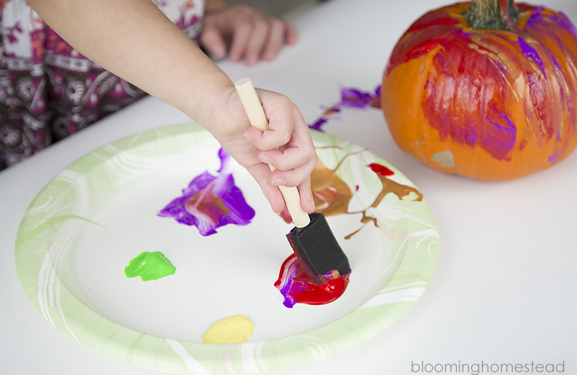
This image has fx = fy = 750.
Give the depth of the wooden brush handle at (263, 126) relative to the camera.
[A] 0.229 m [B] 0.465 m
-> [B]
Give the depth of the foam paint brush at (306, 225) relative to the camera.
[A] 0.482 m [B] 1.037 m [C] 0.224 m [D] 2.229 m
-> [A]
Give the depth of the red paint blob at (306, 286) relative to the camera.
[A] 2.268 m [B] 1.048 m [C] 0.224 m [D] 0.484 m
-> [D]
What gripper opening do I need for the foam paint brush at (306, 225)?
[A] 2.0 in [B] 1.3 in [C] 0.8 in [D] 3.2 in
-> [C]
